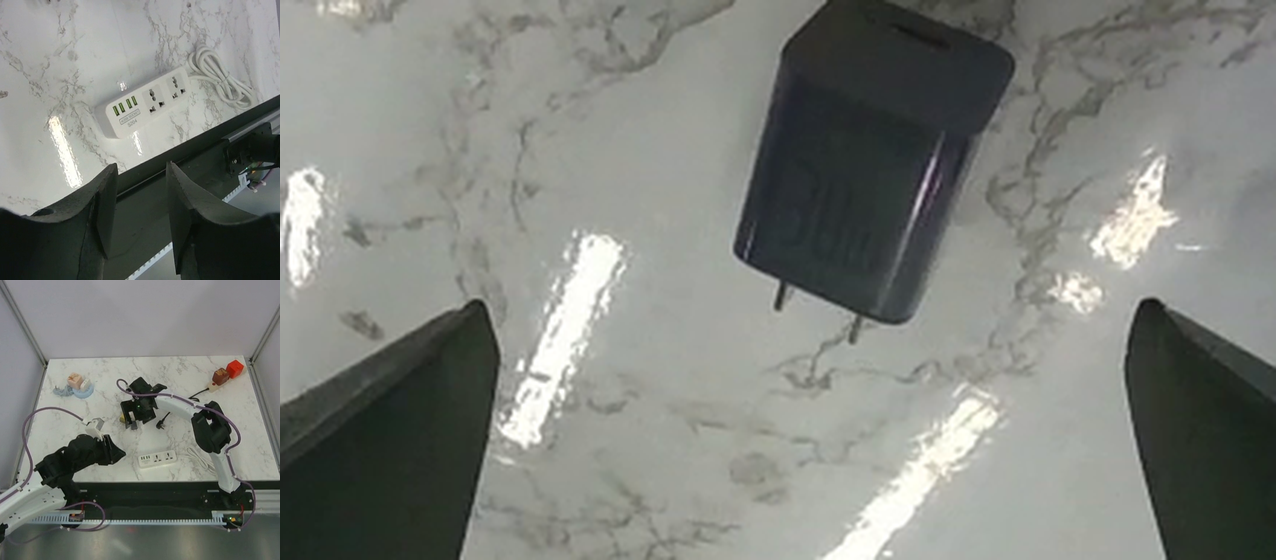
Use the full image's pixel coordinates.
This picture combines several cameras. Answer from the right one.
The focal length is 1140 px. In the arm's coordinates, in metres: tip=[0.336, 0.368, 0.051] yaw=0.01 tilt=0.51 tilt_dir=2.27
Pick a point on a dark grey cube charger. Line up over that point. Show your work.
Dark grey cube charger: pixel (873, 157)
Spot straight below the gripper: (829, 302)
Gap right in the picture ≈ 0.006 m
Gap up in the picture ≈ 0.023 m
Picture right, in the arm's axes = (cos(yaw), sin(yaw)) = (cos(0.01), sin(0.01)) = (1.000, 0.010)
Picture up, in the arm's axes = (-sin(yaw), cos(yaw)) = (-0.010, 1.000)
Move = gap right · picture right + gap up · picture up = 0.006 · (1.000, 0.010) + 0.023 · (-0.010, 1.000) = (0.006, 0.023) m
Goal = tip + move = (0.336, 0.368) + (0.006, 0.023) = (0.342, 0.391) m
Length of the move = √(0.006² + 0.023²) = 0.024 m
Already lined up (within 0.02 m)? 0.024 ≥ 0.02, so no
